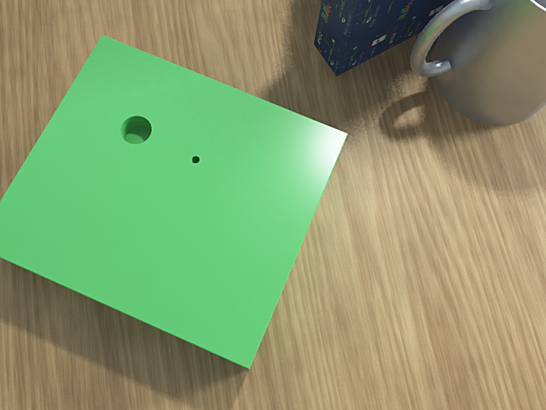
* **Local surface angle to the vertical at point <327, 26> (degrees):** 0
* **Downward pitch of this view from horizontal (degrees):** 73
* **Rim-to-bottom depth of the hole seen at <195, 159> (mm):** 9
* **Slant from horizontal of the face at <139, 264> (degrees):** 0
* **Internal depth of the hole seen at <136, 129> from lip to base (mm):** 15
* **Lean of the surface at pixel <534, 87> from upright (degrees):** 1
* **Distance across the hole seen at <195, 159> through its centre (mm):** 5
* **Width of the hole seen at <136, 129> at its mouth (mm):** 20
